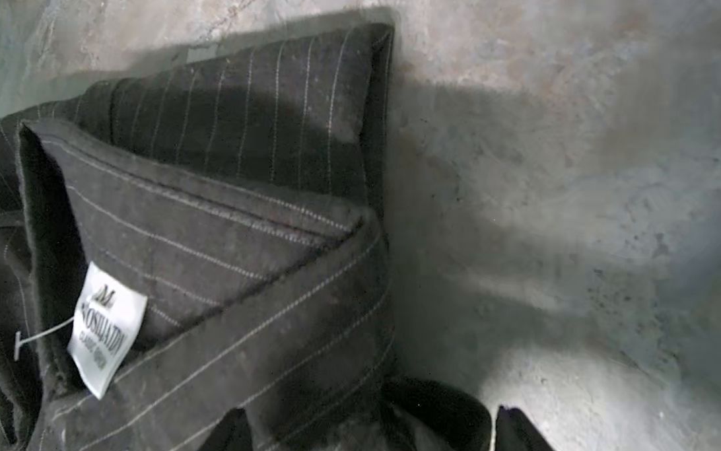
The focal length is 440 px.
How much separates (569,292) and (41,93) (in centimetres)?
28.7

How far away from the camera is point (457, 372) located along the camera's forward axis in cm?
13.7

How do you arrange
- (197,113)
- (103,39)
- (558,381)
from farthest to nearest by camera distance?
(103,39) → (197,113) → (558,381)

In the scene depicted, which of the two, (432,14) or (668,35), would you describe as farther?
(432,14)

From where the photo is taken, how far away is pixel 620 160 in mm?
109

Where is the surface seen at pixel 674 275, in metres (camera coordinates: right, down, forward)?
(0.075, 0.011, 0.106)

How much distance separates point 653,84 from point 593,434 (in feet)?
0.276

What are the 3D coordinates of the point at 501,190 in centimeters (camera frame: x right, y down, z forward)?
(4.0, -1.0, 12.5)

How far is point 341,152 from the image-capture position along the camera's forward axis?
0.425 feet

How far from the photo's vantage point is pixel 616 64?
4.22 inches

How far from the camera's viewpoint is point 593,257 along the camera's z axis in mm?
115

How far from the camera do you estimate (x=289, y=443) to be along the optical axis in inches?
4.33

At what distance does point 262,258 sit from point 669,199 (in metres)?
0.099

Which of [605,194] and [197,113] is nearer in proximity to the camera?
[605,194]

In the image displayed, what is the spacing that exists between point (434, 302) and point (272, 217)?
2.27 inches

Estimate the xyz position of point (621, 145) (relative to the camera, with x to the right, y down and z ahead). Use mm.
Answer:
(65, -19, 109)

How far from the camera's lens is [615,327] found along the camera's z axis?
0.114 m

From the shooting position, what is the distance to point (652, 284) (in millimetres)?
109

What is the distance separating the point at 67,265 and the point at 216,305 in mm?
79

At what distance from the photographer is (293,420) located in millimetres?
109

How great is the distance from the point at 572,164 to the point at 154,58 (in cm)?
18.0

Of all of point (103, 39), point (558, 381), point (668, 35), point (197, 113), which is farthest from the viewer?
point (103, 39)
